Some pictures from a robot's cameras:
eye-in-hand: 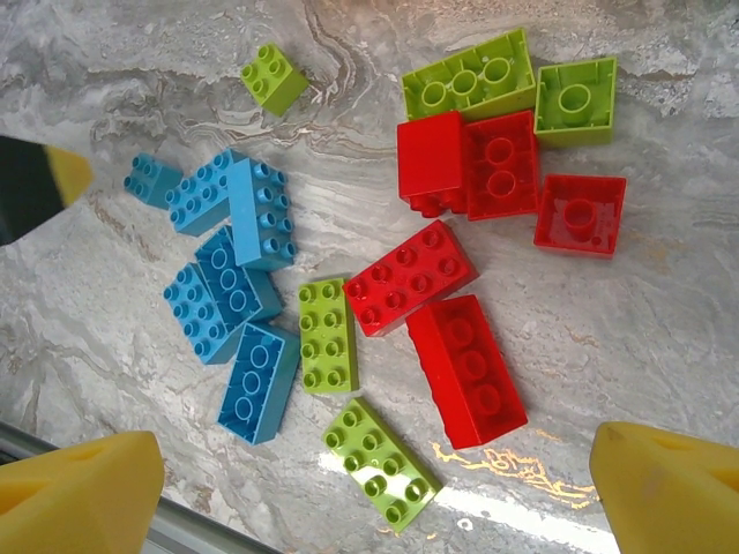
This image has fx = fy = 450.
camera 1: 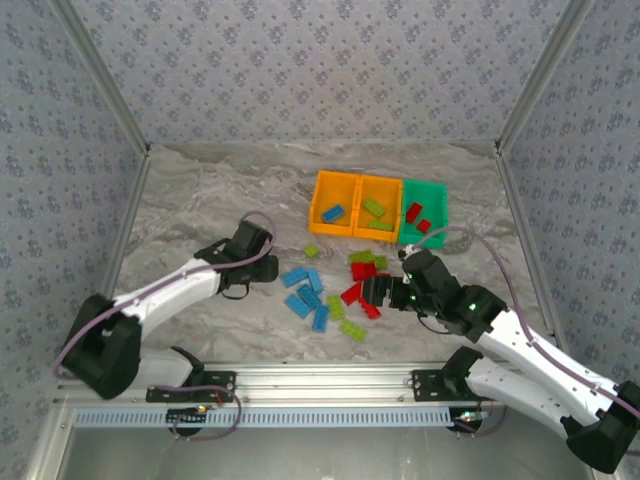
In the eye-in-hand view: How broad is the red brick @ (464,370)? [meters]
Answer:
~0.038 meters
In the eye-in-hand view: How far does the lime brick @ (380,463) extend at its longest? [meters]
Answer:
~0.063 meters
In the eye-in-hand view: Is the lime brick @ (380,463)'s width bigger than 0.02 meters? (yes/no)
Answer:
yes
